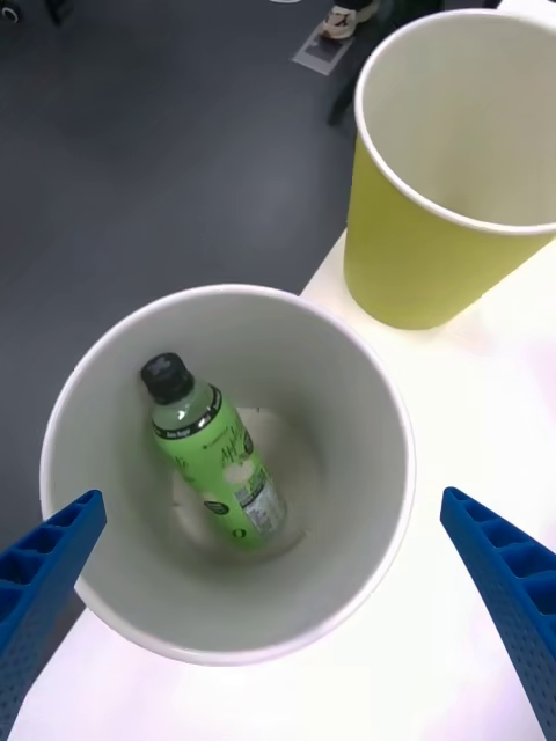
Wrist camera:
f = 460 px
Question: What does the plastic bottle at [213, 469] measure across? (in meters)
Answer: Looks like 0.059m.

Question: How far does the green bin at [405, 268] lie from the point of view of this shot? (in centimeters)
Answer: Depth: 38.9cm.

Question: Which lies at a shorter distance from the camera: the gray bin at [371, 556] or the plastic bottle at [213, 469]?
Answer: That's the gray bin.

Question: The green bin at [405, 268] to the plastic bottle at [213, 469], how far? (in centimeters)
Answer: The distance is about 23.2cm.

